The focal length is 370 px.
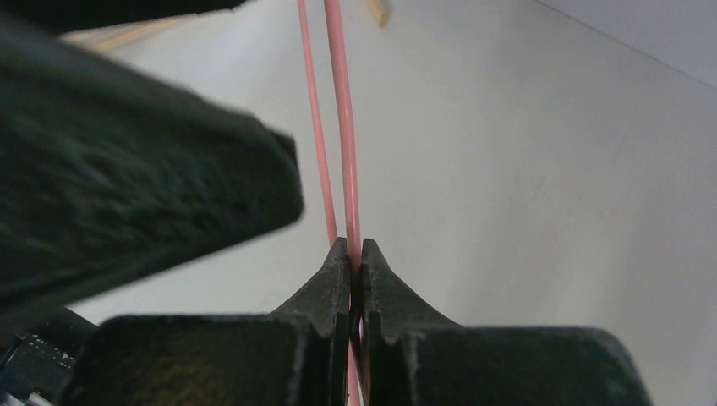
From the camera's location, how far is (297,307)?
3.13 inches

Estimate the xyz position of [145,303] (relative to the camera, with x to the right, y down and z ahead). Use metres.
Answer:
(-0.261, 0.121, 0.438)

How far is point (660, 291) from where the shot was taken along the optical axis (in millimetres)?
472

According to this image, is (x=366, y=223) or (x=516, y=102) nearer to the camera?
(x=366, y=223)

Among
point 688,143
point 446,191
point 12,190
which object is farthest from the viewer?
point 688,143

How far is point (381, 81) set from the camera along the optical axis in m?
0.517

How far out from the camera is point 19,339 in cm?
42.1

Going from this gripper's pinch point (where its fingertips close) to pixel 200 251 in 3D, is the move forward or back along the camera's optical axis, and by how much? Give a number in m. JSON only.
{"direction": "back", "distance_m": 0.106}

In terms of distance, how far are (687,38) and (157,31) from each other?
0.743m

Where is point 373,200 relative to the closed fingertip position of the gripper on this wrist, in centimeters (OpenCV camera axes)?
(1.7, -2.0, 32.9)

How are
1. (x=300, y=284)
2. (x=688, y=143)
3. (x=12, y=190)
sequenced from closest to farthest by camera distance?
1. (x=12, y=190)
2. (x=300, y=284)
3. (x=688, y=143)

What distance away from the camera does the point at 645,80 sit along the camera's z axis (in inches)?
21.18

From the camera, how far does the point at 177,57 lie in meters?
0.508

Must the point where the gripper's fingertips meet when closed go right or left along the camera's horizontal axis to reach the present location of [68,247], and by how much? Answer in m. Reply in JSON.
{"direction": "left", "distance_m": 0.029}

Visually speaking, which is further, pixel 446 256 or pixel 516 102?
pixel 516 102

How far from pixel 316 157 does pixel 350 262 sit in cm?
38.6

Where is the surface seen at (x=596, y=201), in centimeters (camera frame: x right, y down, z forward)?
(32.1, -0.2, 49.4)

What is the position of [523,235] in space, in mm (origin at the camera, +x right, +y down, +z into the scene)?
(213, 43, 479)

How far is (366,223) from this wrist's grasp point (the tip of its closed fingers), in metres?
0.323

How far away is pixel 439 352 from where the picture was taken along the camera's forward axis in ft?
0.104

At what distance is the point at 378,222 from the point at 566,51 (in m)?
0.388

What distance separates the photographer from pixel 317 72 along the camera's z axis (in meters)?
0.515

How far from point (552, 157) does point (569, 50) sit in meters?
0.177

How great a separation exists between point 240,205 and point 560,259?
1.695ft

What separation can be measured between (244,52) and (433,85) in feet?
0.893

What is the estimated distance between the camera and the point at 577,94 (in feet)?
1.731

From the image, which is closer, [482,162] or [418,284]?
[418,284]
